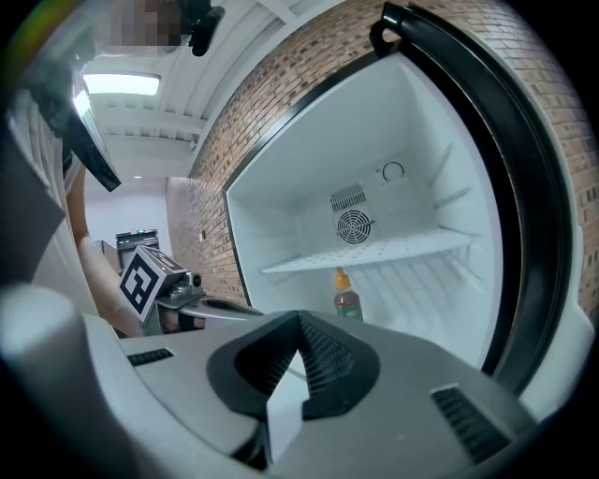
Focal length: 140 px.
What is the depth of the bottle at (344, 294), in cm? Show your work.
Physical size ≈ 4.6 cm
Opposite edges: (334, 296), (357, 292)
Apparent size = sqrt((357 - 334)^2 + (296 - 292)^2) = 23 px
Distance from the camera = focal length * physical size / apparent size = 140 * 4.6 / 23 = 28.0 cm
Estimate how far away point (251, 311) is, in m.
0.165
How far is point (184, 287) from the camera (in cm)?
14.8
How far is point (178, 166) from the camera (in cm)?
149.3
